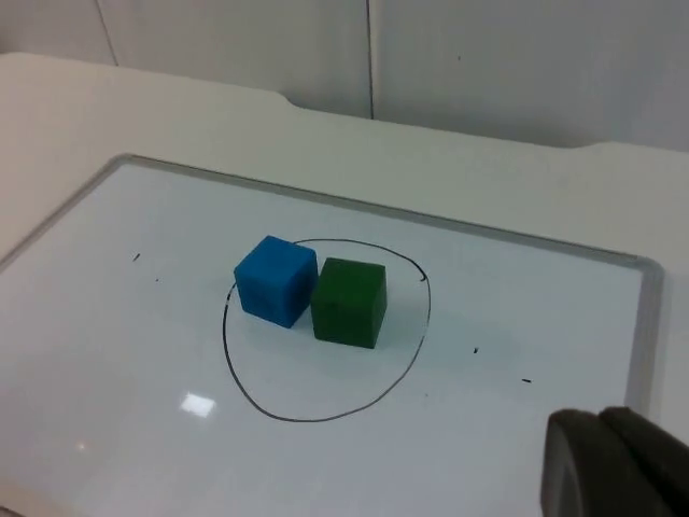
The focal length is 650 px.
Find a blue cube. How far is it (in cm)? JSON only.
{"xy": [276, 277], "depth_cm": 51.6}
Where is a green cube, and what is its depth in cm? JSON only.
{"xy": [350, 295], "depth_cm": 49.5}
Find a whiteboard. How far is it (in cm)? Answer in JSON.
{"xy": [130, 420], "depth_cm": 48.8}
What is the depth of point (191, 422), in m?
0.483
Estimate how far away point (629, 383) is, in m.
0.486
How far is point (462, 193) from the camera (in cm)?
67.3
